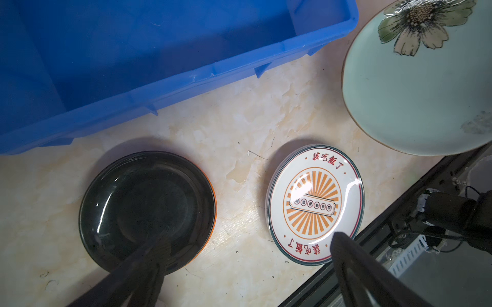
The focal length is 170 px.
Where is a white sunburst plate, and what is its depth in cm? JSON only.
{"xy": [315, 193], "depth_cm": 29.3}
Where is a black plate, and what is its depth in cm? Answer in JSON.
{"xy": [151, 193], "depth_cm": 22.5}
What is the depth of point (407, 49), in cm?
23.9
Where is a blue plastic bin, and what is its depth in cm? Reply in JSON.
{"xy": [100, 62], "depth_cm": 21.0}
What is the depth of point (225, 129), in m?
0.258
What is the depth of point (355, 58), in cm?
24.3
